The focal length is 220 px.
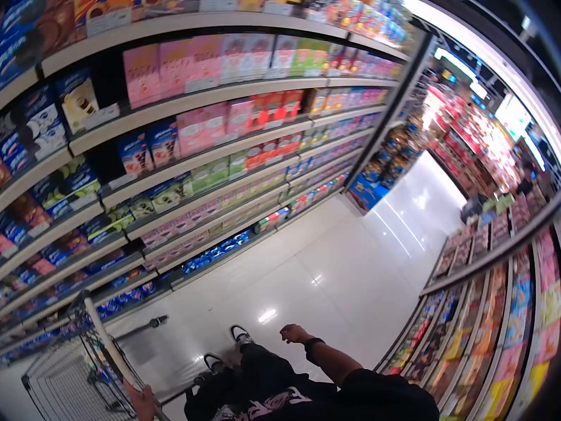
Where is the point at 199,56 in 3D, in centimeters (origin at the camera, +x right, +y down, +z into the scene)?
(-18.8, -37.7, 39.9)

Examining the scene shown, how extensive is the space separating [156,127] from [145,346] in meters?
1.32

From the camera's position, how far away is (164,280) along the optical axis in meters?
1.13

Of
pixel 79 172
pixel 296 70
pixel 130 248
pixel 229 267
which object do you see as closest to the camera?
pixel 79 172

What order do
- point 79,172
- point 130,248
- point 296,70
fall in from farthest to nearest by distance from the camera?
1. point 130,248
2. point 296,70
3. point 79,172

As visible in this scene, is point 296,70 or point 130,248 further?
point 130,248

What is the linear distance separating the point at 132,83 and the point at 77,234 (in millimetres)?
542

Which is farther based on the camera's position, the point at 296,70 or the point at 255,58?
the point at 296,70

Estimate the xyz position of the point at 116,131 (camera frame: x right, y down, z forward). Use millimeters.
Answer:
(-369, -182, 360)

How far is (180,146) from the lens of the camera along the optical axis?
0.58 meters

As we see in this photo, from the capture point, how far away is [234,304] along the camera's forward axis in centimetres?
132.4

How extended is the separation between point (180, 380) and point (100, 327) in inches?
36.68

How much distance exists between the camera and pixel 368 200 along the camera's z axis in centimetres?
185.2

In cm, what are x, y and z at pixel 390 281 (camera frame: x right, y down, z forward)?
(98.4, 61.7, 165.7)

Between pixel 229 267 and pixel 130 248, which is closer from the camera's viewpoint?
pixel 130 248

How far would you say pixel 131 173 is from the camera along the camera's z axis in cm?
51.4

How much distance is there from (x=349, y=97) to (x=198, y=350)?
170.5cm

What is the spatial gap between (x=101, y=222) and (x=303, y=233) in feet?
4.33

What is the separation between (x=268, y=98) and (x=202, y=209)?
1.808ft

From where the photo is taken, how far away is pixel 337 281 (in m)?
1.49

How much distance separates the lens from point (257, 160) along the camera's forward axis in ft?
3.02

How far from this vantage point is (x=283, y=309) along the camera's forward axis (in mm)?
1402

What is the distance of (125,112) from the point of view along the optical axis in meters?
0.39
